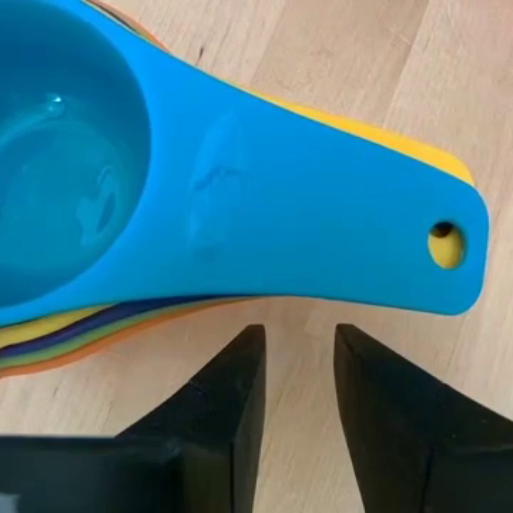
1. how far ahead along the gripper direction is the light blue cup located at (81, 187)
0.008 m.
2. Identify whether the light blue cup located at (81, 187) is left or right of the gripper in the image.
Left.
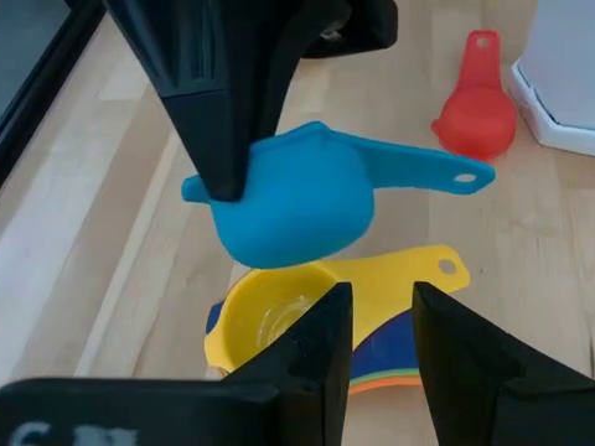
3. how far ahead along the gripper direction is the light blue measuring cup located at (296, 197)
0.034 m.
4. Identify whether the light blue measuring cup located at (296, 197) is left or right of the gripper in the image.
Left.
